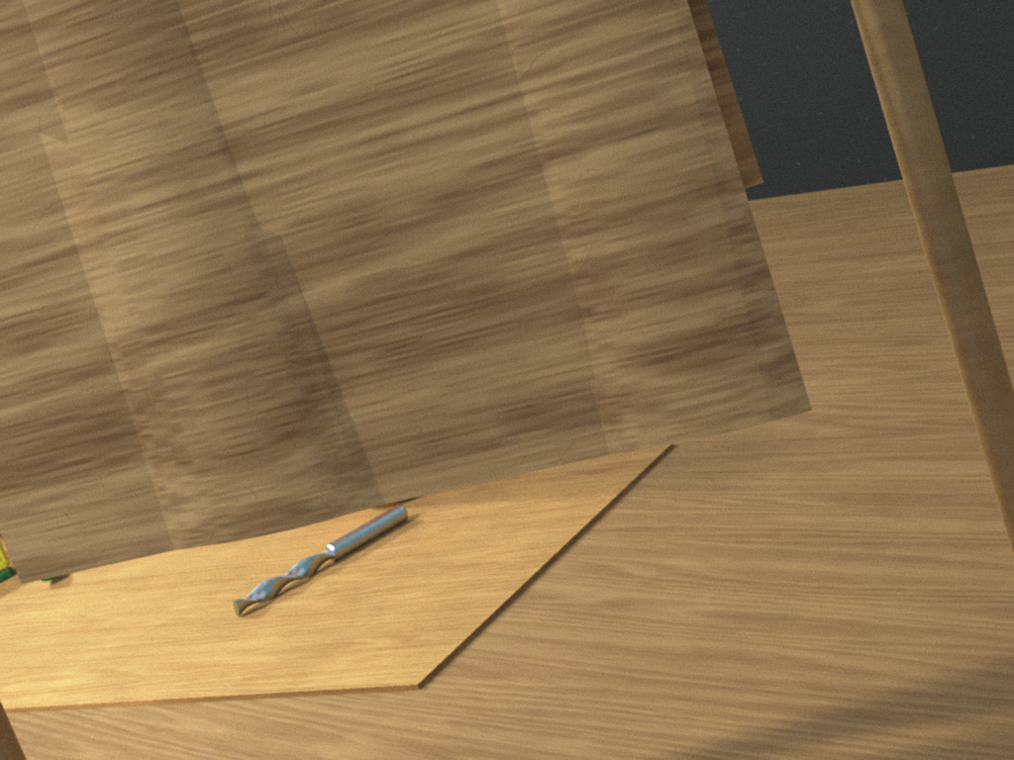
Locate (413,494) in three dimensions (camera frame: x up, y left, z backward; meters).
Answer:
(-0.036, 0.029, -0.600)

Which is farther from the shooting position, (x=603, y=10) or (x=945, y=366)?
(x=945, y=366)

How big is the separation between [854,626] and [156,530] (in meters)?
0.277

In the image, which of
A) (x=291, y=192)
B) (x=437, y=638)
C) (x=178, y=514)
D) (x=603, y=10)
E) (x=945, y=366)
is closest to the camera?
(x=603, y=10)

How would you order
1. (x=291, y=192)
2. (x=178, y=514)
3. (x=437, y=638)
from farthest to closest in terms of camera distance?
(x=437, y=638) → (x=178, y=514) → (x=291, y=192)

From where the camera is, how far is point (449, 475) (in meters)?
0.593

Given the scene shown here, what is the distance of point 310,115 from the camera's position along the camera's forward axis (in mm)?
569

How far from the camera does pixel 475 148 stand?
1.826 ft

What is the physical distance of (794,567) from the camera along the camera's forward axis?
82.2 centimetres

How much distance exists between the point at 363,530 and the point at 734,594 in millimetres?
283

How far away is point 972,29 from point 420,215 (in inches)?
35.45

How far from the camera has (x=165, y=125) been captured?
58.3 centimetres

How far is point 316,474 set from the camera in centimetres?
60.5

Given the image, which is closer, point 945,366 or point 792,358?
point 792,358

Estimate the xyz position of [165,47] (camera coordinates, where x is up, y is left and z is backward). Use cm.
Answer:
(9.9, 10.2, -57.6)

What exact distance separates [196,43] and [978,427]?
0.834ft

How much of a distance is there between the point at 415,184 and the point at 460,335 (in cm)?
4.7

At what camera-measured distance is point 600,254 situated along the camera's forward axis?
55.4 cm

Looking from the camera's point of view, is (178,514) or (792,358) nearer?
(792,358)

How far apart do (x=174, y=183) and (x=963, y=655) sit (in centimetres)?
32.6

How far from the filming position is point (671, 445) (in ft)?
3.391

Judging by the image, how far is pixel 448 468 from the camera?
0.593 metres

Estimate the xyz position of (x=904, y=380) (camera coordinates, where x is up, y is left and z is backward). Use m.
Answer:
(0.000, -0.208, -1.011)
